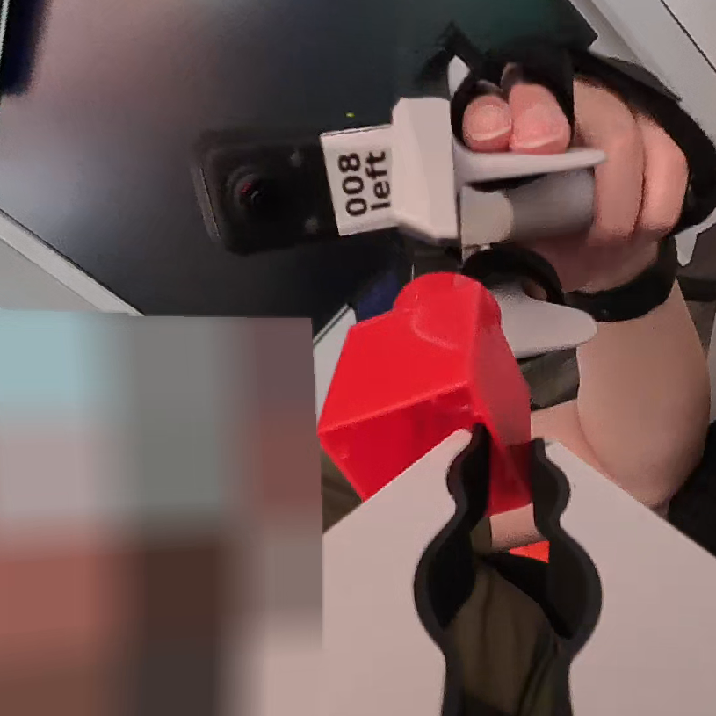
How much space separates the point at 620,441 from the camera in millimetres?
443

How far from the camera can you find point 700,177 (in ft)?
0.832

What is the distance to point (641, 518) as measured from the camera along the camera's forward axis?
9.7cm

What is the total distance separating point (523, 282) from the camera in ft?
0.821

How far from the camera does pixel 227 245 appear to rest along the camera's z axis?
12.22 inches

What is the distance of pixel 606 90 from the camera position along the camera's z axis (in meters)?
0.256

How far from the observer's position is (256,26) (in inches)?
66.41
